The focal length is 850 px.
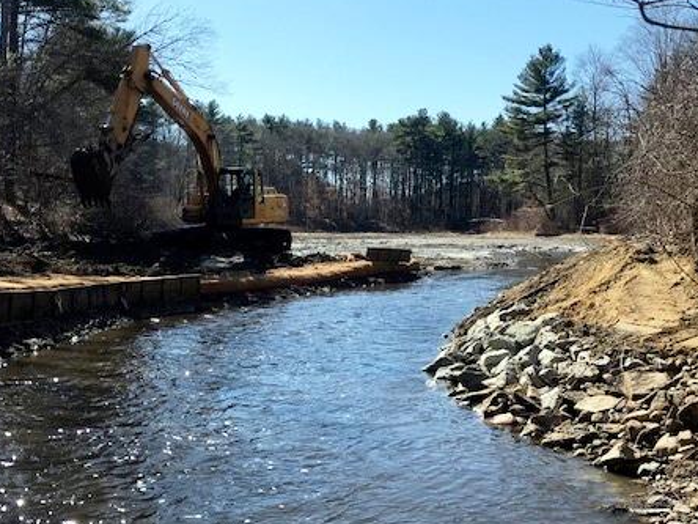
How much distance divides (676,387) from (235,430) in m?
4.23

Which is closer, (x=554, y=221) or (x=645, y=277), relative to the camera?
(x=645, y=277)

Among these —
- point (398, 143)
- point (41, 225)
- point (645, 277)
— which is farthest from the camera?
point (398, 143)

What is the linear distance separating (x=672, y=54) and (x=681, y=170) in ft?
19.7

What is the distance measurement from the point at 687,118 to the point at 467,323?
271 inches

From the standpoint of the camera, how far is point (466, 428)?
28.6ft

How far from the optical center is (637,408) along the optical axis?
7857mm

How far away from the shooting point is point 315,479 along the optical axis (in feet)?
23.0

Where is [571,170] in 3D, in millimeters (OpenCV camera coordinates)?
(14998, -6152, 58001)

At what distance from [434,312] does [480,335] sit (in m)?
6.21

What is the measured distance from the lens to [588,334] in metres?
10.4

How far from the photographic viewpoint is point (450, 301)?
21173mm

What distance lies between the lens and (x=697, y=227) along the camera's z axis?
33.4 ft

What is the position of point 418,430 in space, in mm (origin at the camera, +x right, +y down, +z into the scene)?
(709, 1712, 8643)

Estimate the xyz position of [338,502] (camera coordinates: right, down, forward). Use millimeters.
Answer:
(-79, 1827, 6421)

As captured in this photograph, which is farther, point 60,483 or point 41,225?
point 41,225

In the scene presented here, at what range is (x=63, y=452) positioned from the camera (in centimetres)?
750

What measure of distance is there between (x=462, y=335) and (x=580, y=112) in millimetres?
49036

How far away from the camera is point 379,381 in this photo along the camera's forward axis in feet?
37.1

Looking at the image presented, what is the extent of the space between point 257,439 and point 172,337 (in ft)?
21.7

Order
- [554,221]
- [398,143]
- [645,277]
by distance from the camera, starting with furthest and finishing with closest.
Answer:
1. [398,143]
2. [554,221]
3. [645,277]

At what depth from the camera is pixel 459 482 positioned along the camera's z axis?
6.95m
